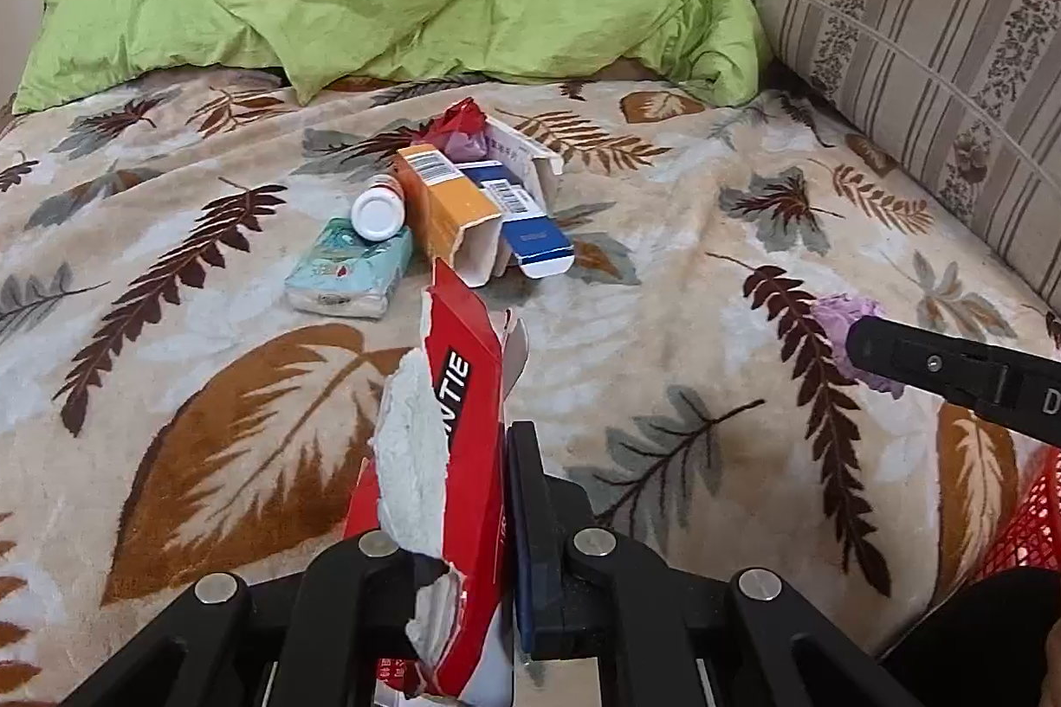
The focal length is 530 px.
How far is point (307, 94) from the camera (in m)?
0.53
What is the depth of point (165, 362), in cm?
22.7
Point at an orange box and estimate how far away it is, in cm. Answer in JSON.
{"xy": [451, 209], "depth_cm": 27.7}
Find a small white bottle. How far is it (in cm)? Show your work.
Location: (378, 209)
Edges: (357, 234), (401, 194)
Apparent size = √((401 − 357)² + (234 − 194)²) = 59 px
Real size ≈ 3.3 cm
Depth = focal length × real size ÷ apparent size = 530 × 3.3 ÷ 59 = 29.6 cm
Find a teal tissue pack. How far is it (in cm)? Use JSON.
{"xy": [347, 274], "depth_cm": 25.8}
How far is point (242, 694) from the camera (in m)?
0.05
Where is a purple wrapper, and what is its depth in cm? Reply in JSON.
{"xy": [837, 322], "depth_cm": 28.4}
